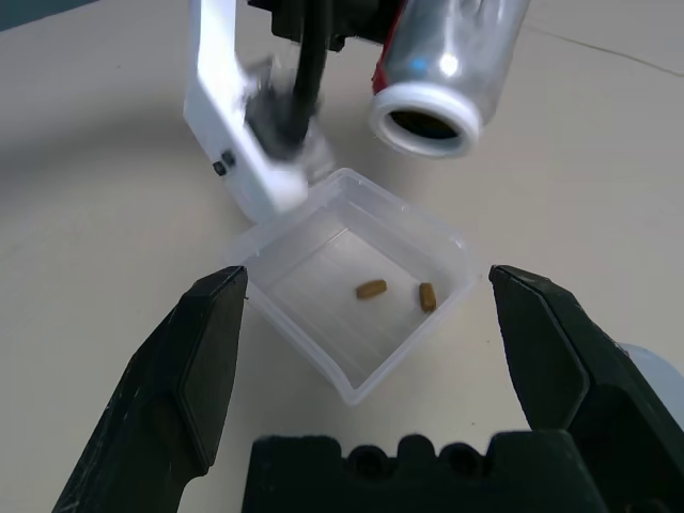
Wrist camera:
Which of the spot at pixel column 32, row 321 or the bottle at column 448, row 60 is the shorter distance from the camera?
bottle at column 448, row 60
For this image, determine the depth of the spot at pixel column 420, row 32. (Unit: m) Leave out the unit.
0.161
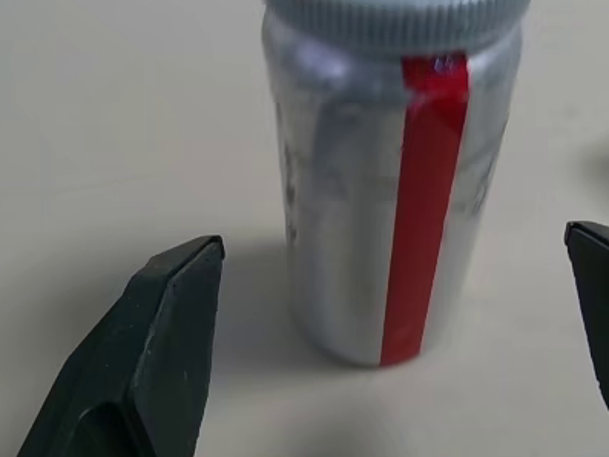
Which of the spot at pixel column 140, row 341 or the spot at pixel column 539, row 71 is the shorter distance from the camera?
spot at pixel column 140, row 341
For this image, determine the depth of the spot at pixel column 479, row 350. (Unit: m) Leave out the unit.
0.168
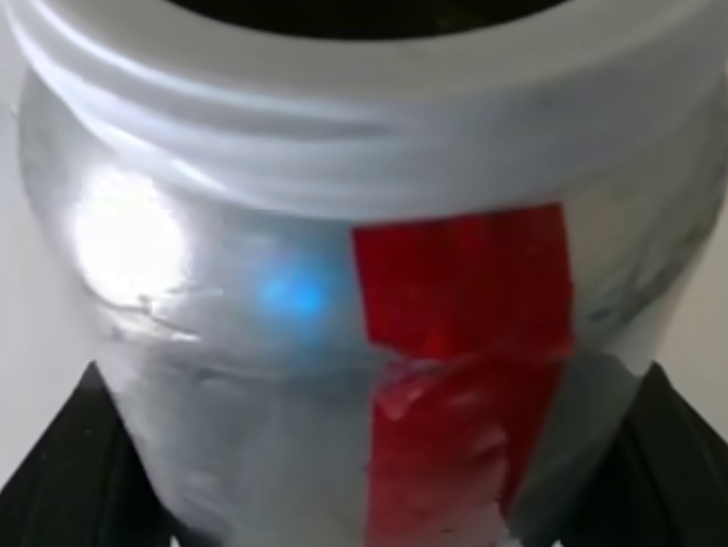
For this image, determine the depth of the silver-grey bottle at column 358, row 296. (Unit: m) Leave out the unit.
0.054
